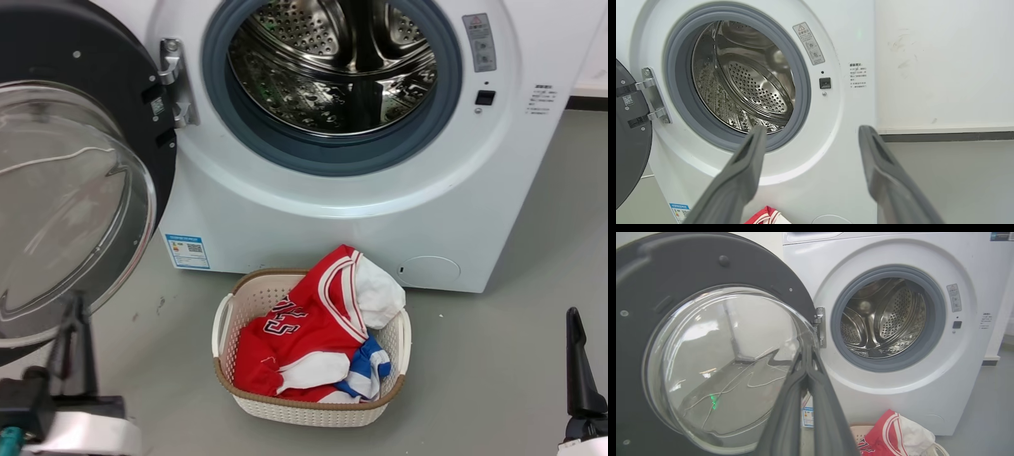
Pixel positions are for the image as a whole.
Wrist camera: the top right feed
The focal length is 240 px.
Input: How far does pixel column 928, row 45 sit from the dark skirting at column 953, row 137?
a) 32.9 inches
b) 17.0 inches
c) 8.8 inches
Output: b
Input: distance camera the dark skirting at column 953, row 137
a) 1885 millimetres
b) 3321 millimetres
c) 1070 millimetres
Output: c
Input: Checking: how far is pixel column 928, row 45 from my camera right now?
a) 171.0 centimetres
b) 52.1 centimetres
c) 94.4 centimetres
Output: c
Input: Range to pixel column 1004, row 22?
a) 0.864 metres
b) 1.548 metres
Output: a
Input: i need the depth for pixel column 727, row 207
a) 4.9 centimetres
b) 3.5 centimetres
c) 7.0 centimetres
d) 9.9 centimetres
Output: c
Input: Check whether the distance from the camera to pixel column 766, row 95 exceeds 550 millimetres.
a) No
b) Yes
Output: b
